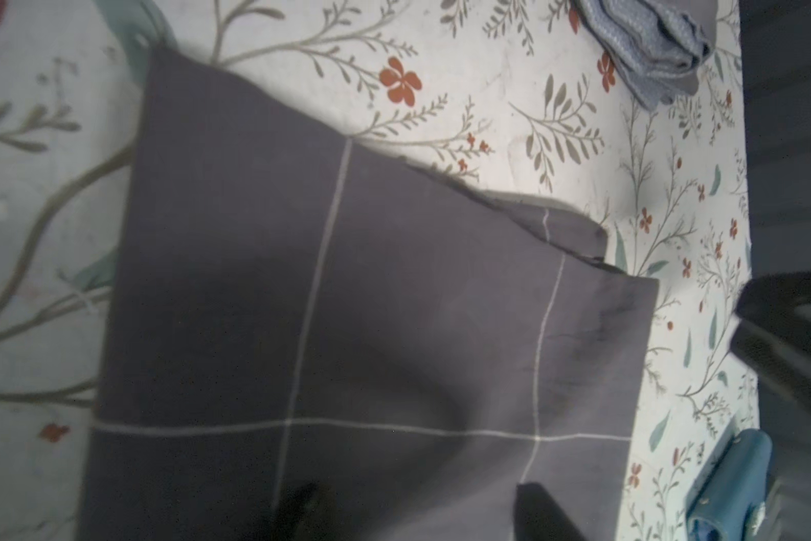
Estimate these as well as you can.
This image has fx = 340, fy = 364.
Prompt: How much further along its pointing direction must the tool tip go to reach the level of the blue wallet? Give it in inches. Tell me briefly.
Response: 3.6 inches.

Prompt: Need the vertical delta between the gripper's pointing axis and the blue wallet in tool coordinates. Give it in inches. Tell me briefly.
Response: Target offset 5.1 inches down.

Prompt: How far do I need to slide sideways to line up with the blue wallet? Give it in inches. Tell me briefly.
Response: Maybe 8.5 inches right.

